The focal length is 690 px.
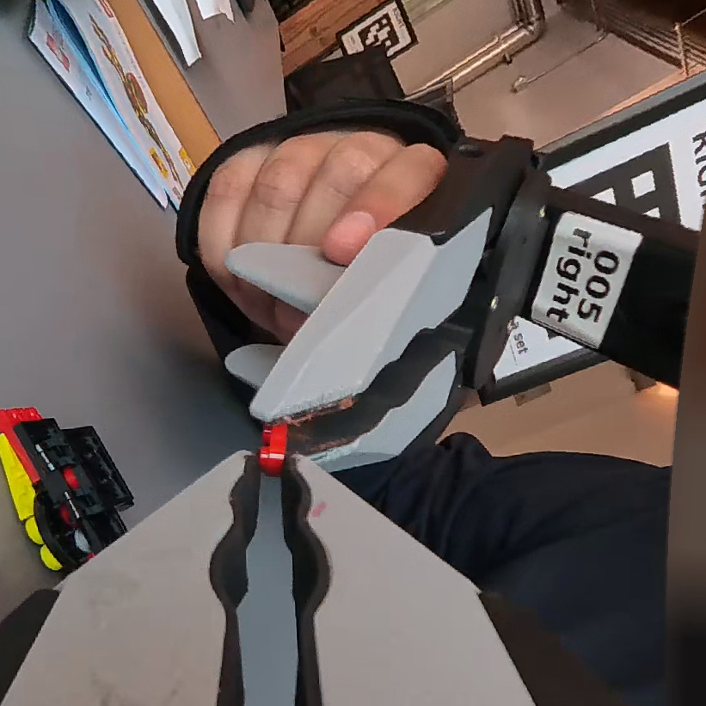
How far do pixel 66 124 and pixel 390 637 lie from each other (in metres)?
0.335

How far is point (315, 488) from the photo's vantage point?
11.6cm

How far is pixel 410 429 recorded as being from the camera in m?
0.210

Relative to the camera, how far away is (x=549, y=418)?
4.686 m

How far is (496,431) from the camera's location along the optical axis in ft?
15.479

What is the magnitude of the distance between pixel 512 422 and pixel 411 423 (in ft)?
15.383

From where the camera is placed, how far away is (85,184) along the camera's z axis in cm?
33.5

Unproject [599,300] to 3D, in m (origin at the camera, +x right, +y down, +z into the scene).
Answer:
(0.084, -0.013, 0.262)

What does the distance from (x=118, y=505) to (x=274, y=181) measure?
11.6cm

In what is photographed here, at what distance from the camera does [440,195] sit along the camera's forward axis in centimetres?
19.7

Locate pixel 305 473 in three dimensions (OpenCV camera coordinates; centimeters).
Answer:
(-0.8, 2.2, 12.1)

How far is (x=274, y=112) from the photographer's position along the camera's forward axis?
0.941 meters

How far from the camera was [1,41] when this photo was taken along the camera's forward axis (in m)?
0.328

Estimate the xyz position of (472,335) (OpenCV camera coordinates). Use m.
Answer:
(0.038, -0.002, 0.241)

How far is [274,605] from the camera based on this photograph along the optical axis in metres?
0.301
